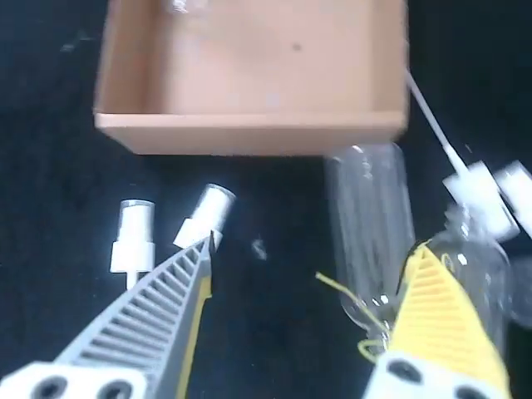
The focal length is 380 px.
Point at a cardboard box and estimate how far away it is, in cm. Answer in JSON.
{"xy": [246, 76], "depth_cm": 26.4}
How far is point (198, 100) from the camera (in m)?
0.263
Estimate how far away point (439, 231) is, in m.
0.228
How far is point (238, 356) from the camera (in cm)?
22.1
